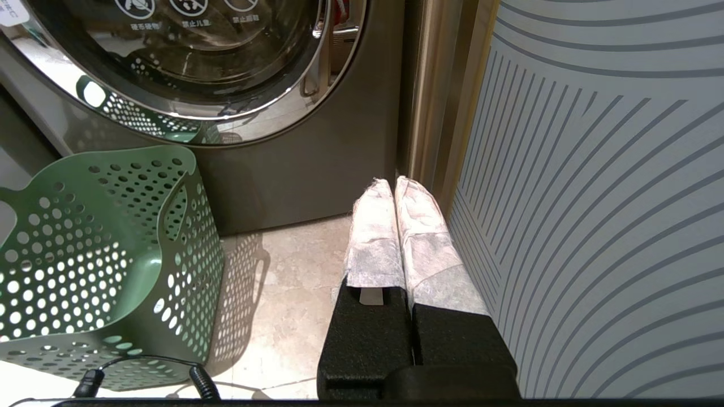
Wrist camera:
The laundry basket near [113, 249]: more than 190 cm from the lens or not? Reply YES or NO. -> NO.
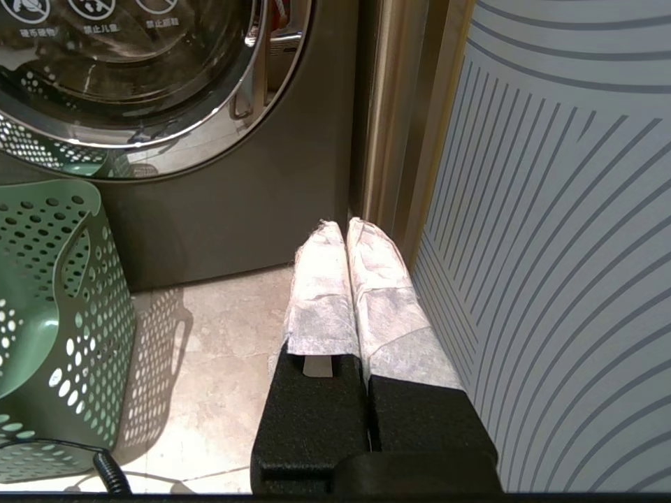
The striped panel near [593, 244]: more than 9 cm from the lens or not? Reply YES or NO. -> YES.
